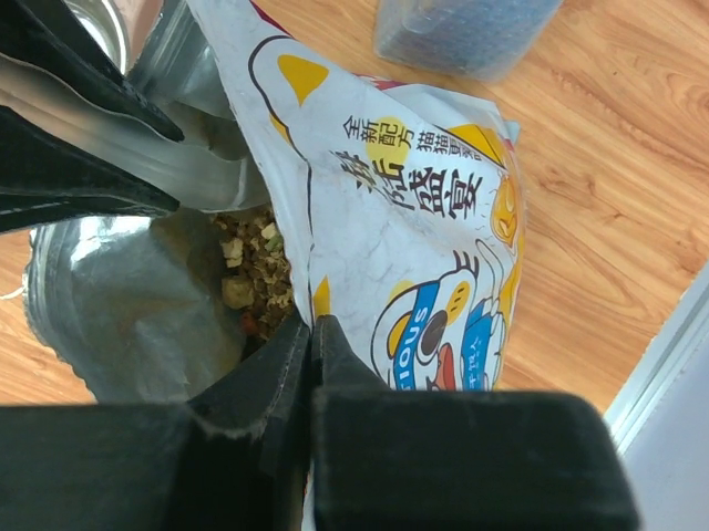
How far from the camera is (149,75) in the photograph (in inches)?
6.83

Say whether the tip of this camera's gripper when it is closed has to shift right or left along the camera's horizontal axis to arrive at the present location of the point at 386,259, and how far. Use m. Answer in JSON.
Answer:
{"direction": "right", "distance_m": 0.024}

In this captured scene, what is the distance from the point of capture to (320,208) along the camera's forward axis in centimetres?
14.8

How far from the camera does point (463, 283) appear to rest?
0.227 metres

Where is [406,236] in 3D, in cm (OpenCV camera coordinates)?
(2.0, -1.1, 18.6)

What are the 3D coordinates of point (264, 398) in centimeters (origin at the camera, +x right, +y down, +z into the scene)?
(-1.5, 2.3, 8.1)

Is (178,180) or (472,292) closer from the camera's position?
(178,180)

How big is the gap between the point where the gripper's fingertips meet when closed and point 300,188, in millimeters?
41

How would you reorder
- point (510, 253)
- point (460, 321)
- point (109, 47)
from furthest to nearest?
point (109, 47) > point (510, 253) > point (460, 321)

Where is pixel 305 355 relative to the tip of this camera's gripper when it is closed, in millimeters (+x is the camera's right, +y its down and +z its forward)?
(2, 3, -42)

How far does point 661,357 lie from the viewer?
0.498m

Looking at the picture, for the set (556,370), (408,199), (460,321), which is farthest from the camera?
(556,370)

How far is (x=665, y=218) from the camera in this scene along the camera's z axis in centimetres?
45.1

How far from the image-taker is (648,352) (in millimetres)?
482

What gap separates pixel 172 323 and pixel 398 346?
0.458 feet

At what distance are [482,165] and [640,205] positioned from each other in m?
0.277

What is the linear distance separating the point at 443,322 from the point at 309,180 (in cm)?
10.2

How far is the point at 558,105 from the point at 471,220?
0.240 metres

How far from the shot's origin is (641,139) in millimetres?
435

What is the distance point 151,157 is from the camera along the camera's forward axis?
0.173 meters

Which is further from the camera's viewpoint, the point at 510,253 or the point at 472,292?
the point at 510,253

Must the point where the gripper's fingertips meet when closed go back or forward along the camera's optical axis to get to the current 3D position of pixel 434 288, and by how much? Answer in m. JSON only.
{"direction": "forward", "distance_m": 0.055}

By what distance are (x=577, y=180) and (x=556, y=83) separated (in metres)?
0.088

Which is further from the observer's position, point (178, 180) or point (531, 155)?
point (531, 155)

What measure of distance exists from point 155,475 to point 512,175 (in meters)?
0.300

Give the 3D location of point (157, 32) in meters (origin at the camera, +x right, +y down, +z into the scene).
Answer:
(-0.071, -0.084, 0.167)

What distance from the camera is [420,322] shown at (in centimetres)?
19.5
